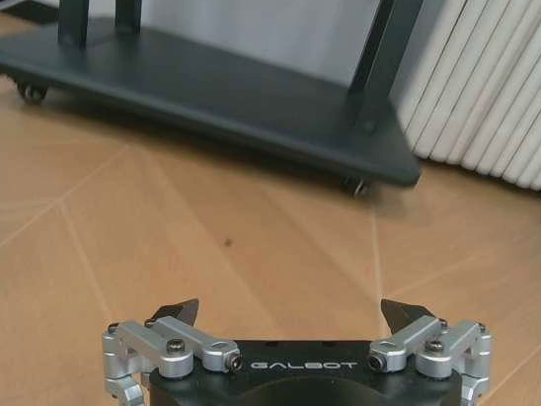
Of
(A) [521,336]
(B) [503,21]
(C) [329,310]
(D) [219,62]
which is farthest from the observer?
(D) [219,62]

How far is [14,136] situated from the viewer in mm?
558

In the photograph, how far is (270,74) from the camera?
846 mm

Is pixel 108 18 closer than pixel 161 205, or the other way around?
pixel 161 205

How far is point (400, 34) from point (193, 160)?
1.262ft

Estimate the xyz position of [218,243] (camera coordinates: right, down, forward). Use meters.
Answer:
(-0.064, 0.050, 0.476)

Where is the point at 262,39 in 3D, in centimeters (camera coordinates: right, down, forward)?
(-2.0, -39.4, 94.1)

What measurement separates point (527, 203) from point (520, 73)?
28.1 centimetres

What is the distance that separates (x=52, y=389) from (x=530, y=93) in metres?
0.90

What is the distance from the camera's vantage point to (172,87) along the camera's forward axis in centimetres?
63.5

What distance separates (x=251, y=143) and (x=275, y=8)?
48.4 centimetres

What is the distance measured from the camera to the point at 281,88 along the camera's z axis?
2.565 ft

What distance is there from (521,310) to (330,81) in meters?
0.63

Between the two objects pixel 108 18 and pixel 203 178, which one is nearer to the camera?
pixel 203 178

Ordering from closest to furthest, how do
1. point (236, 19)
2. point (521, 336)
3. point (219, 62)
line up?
point (521, 336) → point (219, 62) → point (236, 19)

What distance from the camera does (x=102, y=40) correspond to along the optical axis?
75.0cm

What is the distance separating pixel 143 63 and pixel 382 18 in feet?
1.54

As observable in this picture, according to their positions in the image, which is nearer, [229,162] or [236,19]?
[229,162]

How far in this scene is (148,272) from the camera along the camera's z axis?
408mm

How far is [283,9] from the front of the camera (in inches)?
35.51

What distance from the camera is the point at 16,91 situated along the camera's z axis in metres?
0.68

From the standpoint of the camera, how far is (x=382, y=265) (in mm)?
526

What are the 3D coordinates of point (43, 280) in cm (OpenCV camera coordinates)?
(-21.8, 7.4, 36.6)
